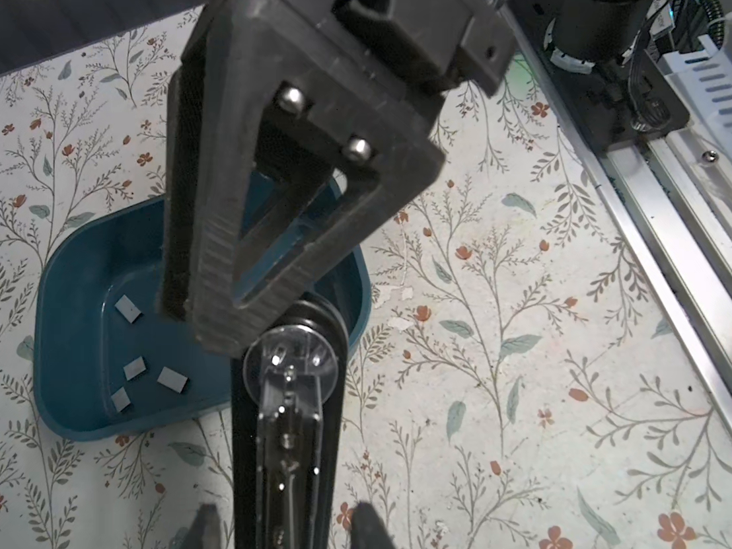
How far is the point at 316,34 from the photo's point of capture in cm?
10.4

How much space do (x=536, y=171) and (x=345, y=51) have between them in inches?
12.51

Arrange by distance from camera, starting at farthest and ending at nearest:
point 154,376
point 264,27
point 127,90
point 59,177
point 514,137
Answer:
1. point 127,90
2. point 59,177
3. point 514,137
4. point 154,376
5. point 264,27

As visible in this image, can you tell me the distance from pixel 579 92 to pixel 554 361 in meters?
0.217

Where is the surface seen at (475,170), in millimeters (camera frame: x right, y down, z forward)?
(86, -82, 399)

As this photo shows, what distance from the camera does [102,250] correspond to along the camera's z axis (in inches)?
13.58

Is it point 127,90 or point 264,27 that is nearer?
point 264,27

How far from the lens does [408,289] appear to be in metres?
0.359

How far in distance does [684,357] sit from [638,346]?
0.082 ft

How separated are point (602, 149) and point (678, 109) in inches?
2.47

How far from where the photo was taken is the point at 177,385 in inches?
12.91

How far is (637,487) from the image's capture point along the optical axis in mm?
300

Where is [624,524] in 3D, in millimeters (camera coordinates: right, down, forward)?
(146, 137, 292)

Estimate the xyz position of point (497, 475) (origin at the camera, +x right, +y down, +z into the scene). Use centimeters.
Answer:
(8.0, 12.0, 30.4)

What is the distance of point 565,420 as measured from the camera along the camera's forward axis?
0.316 metres

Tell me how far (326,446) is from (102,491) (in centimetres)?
29.0

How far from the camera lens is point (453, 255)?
369 mm

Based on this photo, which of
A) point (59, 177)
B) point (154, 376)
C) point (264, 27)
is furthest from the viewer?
point (59, 177)

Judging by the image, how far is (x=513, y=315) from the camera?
346 mm

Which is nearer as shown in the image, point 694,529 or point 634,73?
point 694,529

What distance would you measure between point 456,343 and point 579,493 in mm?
108

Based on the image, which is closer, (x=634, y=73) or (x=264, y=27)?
(x=264, y=27)

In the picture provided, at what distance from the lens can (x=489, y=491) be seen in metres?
0.301
